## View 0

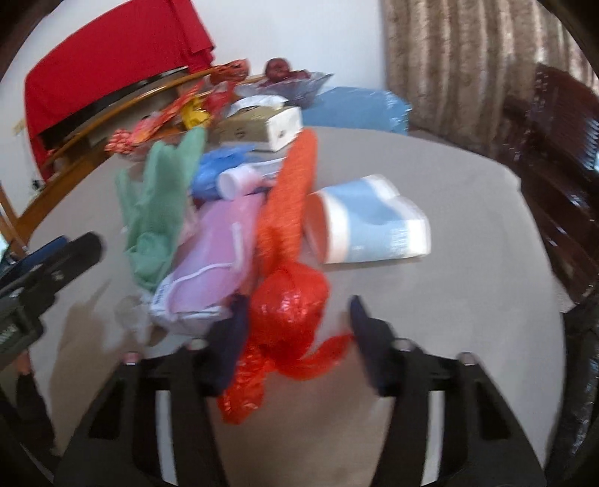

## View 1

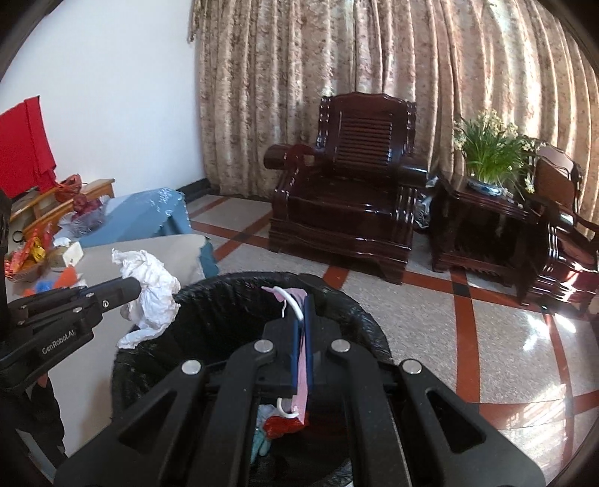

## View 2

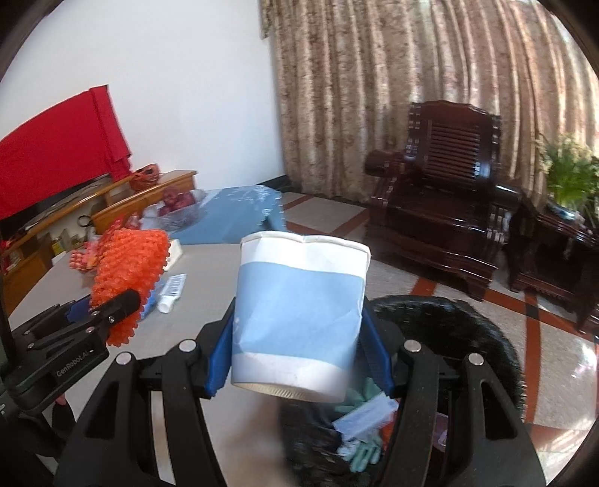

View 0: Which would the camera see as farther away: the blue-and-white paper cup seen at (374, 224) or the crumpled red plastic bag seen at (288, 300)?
The blue-and-white paper cup.
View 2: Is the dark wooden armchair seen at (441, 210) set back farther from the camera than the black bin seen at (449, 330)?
Yes.
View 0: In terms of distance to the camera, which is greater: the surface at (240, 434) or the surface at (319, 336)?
The surface at (319, 336).
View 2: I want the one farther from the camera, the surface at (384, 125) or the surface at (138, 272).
The surface at (384, 125).
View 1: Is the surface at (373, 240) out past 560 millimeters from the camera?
Yes.
